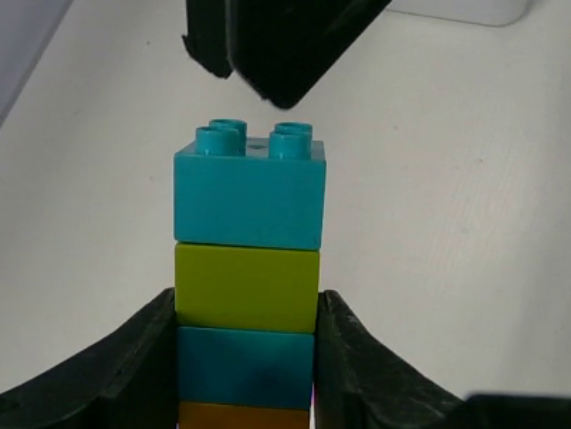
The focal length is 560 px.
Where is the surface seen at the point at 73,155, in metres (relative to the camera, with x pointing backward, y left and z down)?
(-0.525, 0.203, -0.056)

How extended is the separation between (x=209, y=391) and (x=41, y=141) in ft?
1.619

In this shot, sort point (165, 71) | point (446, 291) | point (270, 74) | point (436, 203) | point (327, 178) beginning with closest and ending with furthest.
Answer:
point (270, 74) < point (446, 291) < point (436, 203) < point (327, 178) < point (165, 71)

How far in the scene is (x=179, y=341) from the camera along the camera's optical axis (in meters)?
0.121

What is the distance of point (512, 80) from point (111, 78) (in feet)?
1.199

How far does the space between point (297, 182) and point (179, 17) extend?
0.489 meters

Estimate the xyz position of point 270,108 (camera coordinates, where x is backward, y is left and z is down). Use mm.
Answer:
(-471, 13, -88)

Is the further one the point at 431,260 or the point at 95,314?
the point at 95,314

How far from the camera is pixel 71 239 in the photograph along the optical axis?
48.6cm

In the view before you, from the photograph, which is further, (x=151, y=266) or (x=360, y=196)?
(x=151, y=266)

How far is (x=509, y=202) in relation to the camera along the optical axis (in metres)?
0.376

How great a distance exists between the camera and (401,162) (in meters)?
0.413

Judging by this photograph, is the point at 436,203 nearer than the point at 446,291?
No

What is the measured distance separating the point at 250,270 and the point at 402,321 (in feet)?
0.888

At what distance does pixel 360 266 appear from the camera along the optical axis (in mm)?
392

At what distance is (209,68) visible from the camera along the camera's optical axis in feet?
0.498

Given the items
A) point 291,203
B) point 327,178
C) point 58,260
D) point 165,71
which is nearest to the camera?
point 291,203

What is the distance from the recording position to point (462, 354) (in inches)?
13.71

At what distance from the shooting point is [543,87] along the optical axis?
1.315 feet

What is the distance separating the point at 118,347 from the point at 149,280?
13.92 inches

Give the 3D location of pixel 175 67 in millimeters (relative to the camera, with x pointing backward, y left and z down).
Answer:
(-526, 104, -138)

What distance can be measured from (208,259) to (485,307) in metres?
0.282

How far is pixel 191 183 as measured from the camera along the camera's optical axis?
0.112 meters
